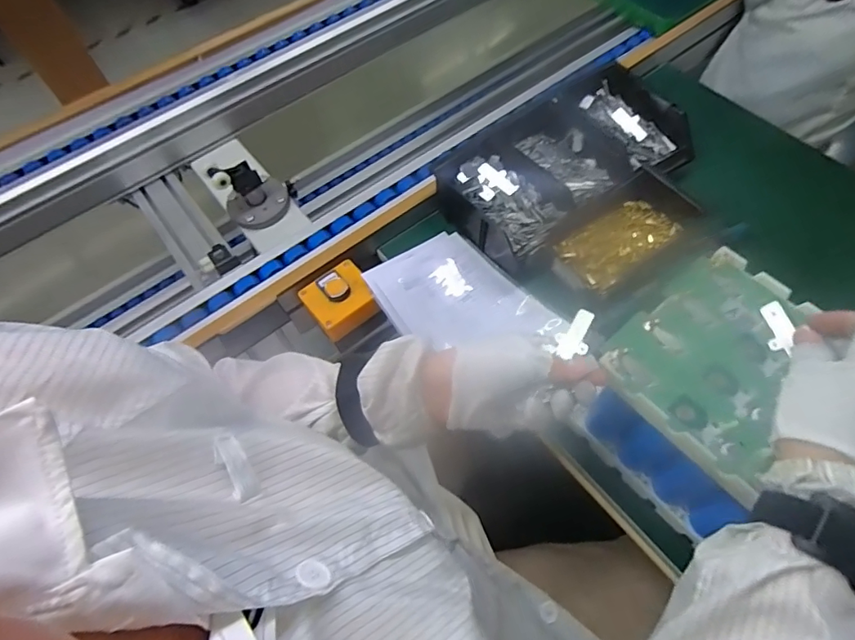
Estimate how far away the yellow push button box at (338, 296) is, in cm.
60.4
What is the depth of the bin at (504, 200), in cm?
65.5
